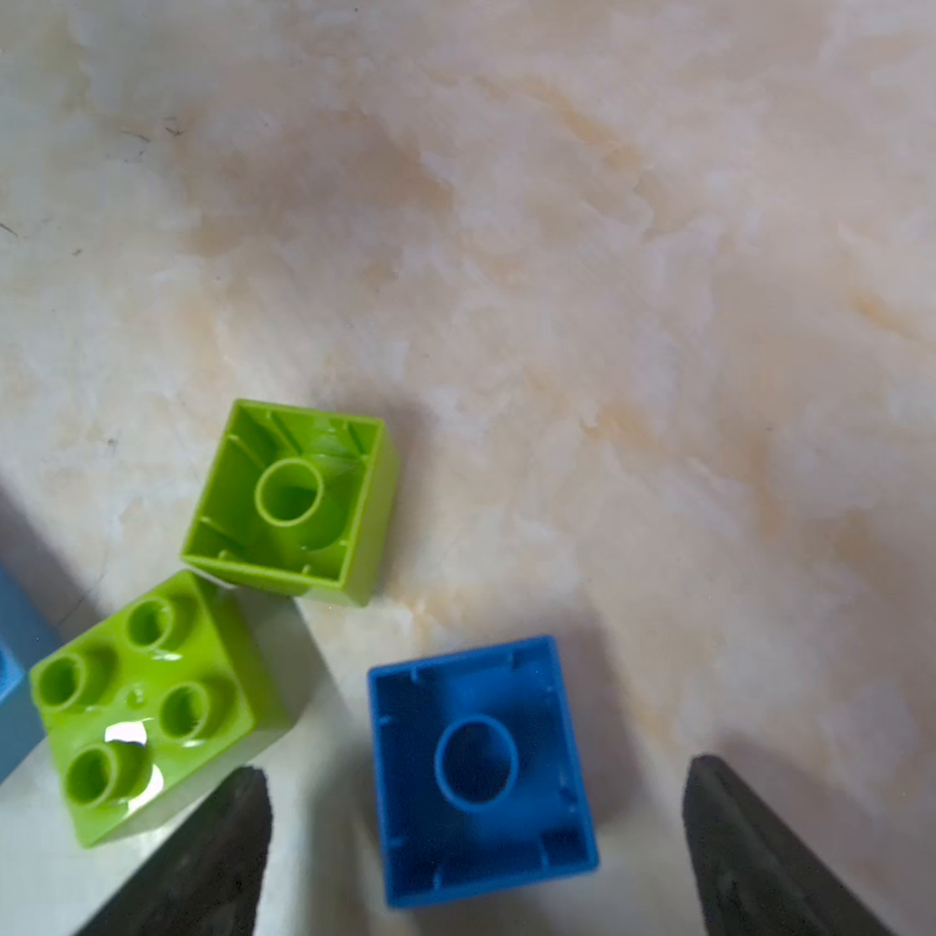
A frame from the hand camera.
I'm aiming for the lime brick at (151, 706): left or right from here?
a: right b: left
b: left
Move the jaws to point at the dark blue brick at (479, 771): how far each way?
0.0 cm to the left, 0.4 cm up.
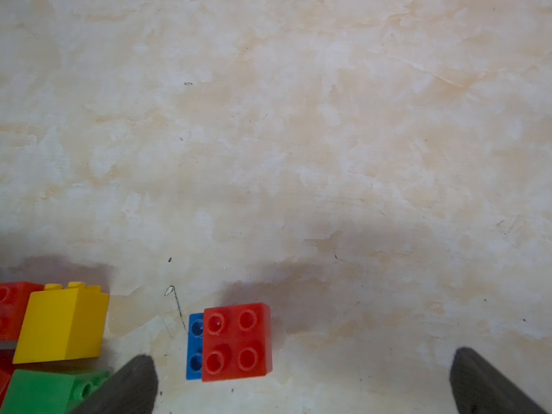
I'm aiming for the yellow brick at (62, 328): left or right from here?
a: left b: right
a: left
